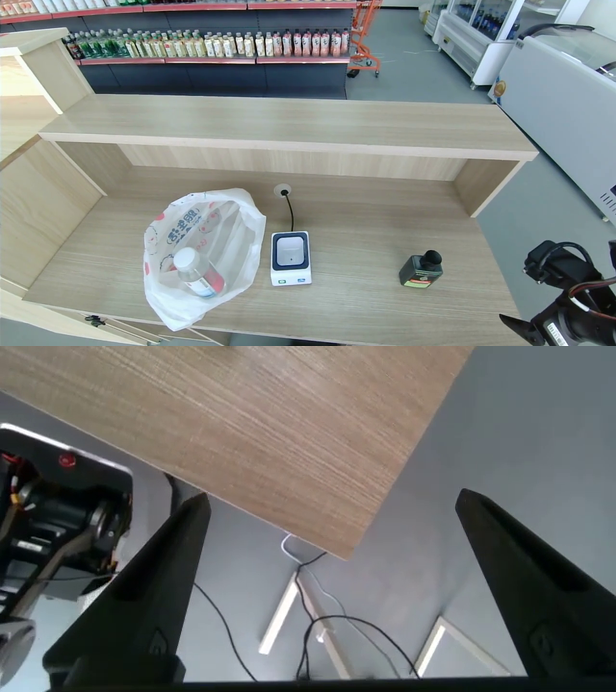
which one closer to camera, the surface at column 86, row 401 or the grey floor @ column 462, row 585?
the surface at column 86, row 401
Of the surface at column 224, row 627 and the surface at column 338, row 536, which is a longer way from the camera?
the surface at column 224, row 627
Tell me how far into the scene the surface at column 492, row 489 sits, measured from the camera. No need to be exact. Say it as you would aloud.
one hundred thirty-three centimetres
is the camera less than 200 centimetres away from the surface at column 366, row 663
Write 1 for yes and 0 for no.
1
